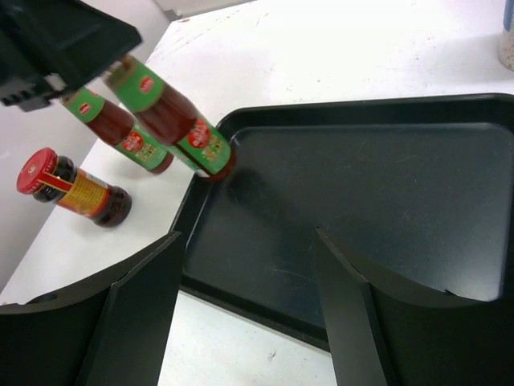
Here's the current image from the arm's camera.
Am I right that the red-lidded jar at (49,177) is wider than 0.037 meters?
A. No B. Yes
B.
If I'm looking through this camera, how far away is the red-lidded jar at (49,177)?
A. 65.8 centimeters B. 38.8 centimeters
B.
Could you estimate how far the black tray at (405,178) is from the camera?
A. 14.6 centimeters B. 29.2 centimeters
B.
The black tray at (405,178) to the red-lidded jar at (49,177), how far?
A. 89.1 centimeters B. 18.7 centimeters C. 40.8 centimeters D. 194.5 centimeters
C.
